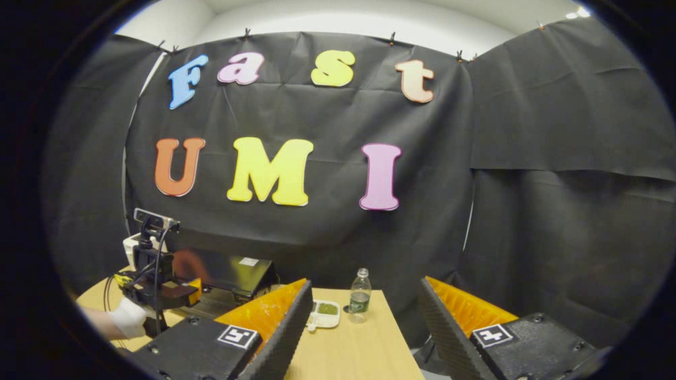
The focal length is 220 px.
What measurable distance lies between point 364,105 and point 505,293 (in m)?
1.058

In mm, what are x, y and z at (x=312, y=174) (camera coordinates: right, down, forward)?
(-104, -69, 873)

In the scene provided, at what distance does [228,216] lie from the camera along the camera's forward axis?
33.22 inches

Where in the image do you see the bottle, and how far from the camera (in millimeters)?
(358, 295), 569 millimeters

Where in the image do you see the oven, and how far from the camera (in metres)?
(230, 273), 0.517 metres

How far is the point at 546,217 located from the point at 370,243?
704mm

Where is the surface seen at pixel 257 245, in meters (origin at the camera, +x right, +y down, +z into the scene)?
(-0.348, 0.261, 0.850)

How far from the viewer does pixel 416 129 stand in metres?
0.853

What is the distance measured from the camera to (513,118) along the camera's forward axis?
608mm

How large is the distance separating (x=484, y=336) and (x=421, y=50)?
4.269 ft

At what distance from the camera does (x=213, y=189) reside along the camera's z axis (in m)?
0.834

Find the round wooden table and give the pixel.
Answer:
[361, 368]

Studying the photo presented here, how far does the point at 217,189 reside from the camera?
83.7 centimetres

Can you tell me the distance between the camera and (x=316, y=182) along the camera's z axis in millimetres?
872

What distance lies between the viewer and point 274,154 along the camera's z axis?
0.867 m

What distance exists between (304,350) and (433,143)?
1.000m

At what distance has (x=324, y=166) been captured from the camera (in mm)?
874
